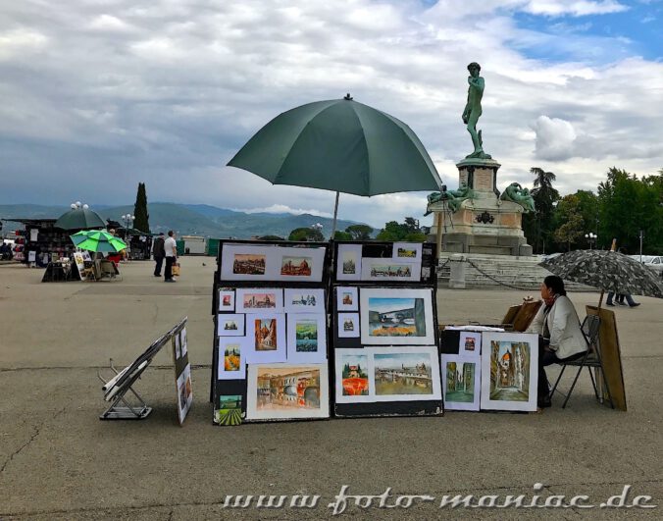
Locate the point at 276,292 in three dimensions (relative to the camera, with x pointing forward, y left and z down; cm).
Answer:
(616, 54, 31)

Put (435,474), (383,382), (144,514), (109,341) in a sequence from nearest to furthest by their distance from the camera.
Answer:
1. (144,514)
2. (435,474)
3. (383,382)
4. (109,341)

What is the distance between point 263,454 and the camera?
4.98 metres

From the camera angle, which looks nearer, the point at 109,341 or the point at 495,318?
the point at 109,341

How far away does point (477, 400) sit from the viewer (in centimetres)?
628

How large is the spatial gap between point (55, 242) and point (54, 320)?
22.3 meters

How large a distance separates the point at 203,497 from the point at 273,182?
107 inches

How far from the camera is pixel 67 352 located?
9102mm

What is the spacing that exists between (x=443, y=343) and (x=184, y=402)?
2.57 metres

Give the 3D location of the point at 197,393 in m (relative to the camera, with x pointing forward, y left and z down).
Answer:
(6.98, 1.47, 1.46)

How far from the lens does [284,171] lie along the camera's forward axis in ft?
18.8

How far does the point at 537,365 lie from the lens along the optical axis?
6367 mm

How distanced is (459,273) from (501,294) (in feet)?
10.3

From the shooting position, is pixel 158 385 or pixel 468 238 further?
pixel 468 238

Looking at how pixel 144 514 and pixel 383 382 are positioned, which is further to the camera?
pixel 383 382

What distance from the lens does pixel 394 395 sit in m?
6.01

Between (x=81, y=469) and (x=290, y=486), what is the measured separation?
5.00ft

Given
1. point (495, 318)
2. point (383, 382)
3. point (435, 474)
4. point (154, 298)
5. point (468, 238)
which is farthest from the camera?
point (468, 238)

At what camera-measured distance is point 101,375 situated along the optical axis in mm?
7656

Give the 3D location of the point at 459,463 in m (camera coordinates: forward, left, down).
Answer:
(4.87, -0.98, 1.55)

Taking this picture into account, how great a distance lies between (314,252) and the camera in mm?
6262

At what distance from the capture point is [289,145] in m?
5.79

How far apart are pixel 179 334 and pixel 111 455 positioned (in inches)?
53.8
